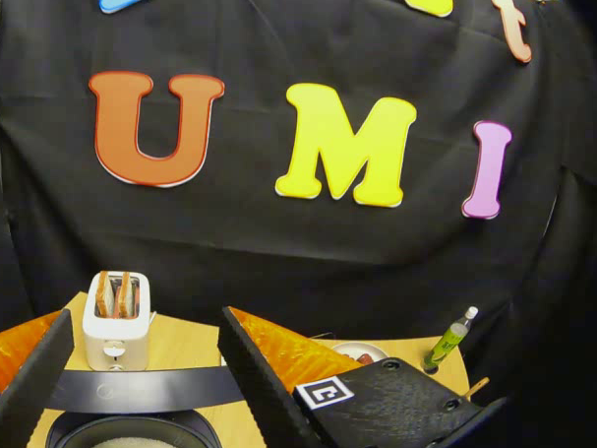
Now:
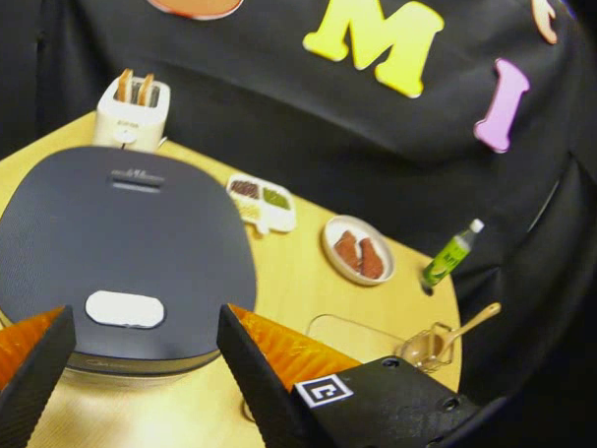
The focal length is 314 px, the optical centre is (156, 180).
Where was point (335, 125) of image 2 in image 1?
[322, 259]
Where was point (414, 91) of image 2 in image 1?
[395, 199]
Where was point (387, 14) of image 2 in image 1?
[356, 126]
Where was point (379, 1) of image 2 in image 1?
[346, 112]
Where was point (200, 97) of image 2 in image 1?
[180, 263]
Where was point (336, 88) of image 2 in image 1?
[316, 222]
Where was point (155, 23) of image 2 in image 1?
[121, 197]
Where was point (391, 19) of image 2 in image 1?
[362, 130]
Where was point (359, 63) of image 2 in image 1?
[336, 192]
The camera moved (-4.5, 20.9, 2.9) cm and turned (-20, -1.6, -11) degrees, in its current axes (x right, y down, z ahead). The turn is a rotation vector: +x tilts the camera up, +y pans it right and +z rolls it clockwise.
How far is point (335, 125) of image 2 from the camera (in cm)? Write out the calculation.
Match in image 1: (322, 259)
Lens distortion: too large to triangulate
Depth ≈ 68.1 cm
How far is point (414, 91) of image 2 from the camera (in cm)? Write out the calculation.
Match in image 1: (395, 199)
Lens distortion: too large to triangulate
Depth ≈ 55.3 cm
